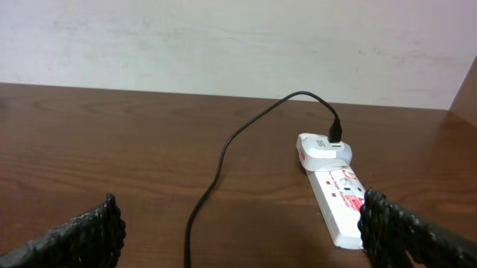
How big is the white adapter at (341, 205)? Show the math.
Physical size ≈ 15.3 cm
Edge pixels: (318, 135), (356, 249)
Size in pixels = sqrt((356 - 318)^2 + (249 - 135)^2) = 120 px
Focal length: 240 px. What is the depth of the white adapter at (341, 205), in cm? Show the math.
Distance = focal length * physical size / size in pixels = 240 * 15.3 / 120 = 30.6 cm
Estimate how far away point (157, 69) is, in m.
0.587
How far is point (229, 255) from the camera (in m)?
0.251
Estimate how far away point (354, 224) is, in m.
0.264
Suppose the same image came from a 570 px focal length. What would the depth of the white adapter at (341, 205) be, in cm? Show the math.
Distance = focal length * physical size / size in pixels = 570 * 15.3 / 120 = 72.7 cm
